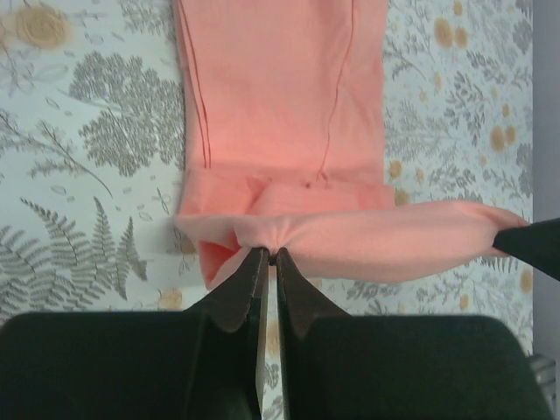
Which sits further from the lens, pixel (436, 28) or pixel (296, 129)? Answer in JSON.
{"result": "pixel (436, 28)"}
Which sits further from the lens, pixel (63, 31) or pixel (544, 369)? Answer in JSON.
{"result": "pixel (63, 31)"}
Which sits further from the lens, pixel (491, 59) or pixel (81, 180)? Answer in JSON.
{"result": "pixel (491, 59)"}
